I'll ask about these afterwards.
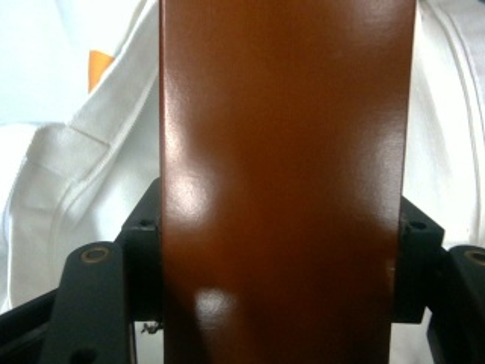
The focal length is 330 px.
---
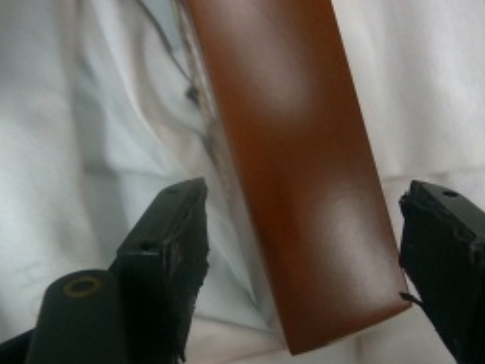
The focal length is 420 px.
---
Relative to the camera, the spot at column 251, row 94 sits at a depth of fourteen centimetres.
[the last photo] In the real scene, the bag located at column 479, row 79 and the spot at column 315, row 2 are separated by eight centimetres, point to point.
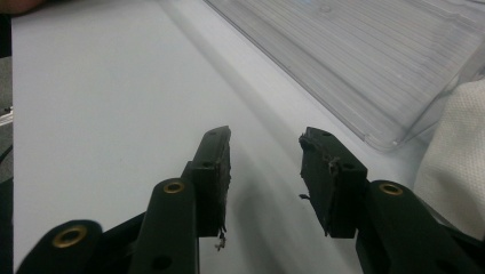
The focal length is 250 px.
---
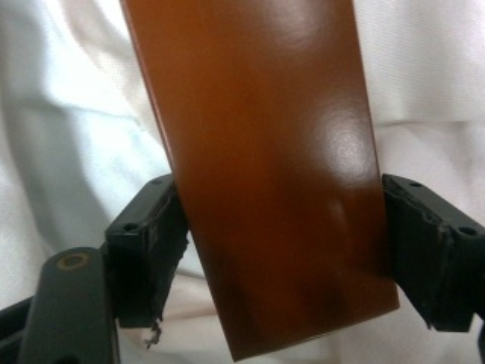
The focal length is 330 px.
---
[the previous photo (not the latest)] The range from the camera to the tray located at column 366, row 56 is eighteen centimetres.
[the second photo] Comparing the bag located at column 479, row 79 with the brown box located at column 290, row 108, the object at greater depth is the bag.
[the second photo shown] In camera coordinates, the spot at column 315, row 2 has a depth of fourteen centimetres.
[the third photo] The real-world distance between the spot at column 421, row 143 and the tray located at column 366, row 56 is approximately eight centimetres.
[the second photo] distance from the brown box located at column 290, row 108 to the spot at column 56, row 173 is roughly nine centimetres
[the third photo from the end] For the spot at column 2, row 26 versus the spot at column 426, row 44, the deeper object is the spot at column 426, row 44.
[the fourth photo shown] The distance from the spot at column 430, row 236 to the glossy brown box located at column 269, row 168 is four centimetres.
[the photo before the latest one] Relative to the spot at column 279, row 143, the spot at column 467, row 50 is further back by four centimetres.
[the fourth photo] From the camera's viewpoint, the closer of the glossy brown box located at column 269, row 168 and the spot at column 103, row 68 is the glossy brown box located at column 269, row 168.
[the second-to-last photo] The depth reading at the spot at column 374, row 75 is sixteen centimetres.
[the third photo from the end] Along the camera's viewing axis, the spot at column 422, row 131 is nineteen centimetres out.
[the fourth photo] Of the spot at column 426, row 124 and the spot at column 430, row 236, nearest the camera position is the spot at column 430, row 236.
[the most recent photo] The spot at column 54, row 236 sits fourteen centimetres from the camera.
